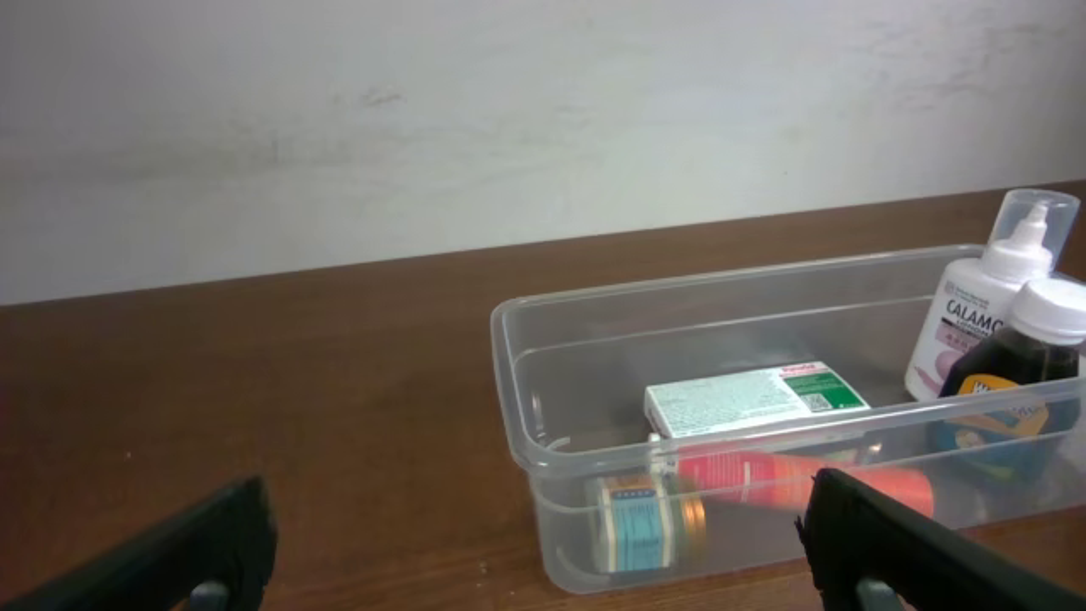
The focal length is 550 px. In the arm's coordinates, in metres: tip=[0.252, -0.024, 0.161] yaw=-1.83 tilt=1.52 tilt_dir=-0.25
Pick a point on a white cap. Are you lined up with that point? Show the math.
White cap: pixel (1049, 299)
Spot straight below the gripper: below the picture
Offset right in the picture ≈ 0.234 m
Offset up in the picture ≈ 0.159 m
Picture right, in the arm's axes = (cos(yaw), sin(yaw)) = (cos(-1.83), sin(-1.83)) = (-0.256, -0.967)
Picture up, in the arm's axes = (-sin(yaw), cos(yaw)) = (0.967, -0.256)
Move = offset right × picture right + offset up × picture up = 0.234 × (-0.256, -0.967) + 0.159 × (0.967, -0.256) = (0.094, -0.267) m
New position = tip + move = (0.252, -0.024) + (0.094, -0.267) = (0.346, -0.291) m
Length of the move = √(0.094² + (-0.267)²) = 0.283 m
Lined up (within 0.02 m)? 0.283 ≥ 0.02, so no
